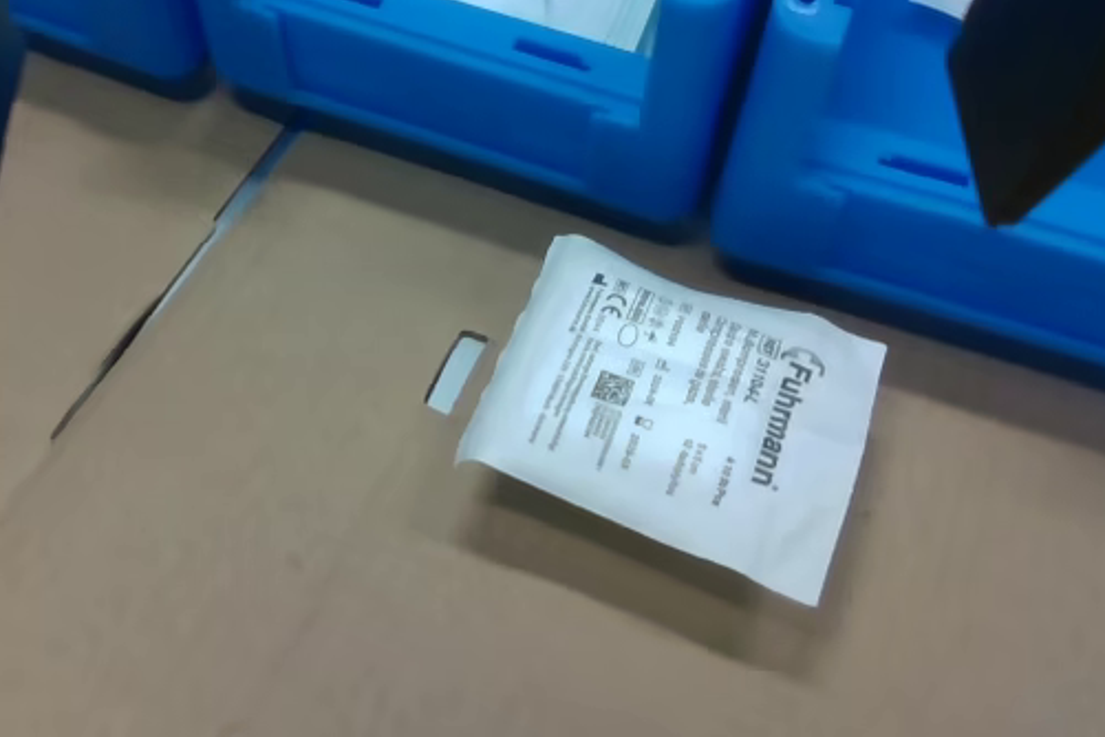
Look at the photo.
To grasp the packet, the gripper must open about 85 millimeters.
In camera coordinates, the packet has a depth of 315 millimeters.
